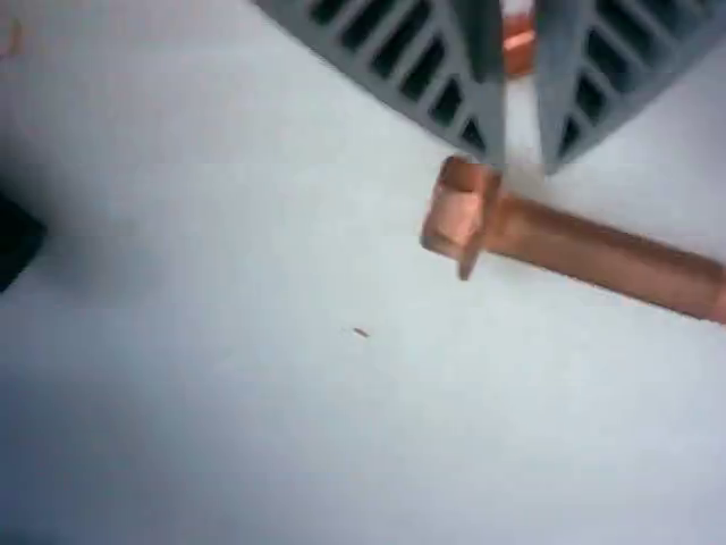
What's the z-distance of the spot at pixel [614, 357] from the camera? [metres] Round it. About 0.21m.
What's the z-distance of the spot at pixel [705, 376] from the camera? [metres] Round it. About 0.22m.
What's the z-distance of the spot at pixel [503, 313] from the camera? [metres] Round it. About 0.21m.
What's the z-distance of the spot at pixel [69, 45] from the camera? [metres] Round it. About 0.21m.
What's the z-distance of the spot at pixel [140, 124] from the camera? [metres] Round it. About 0.21m.
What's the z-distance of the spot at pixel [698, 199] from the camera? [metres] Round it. About 0.23m.
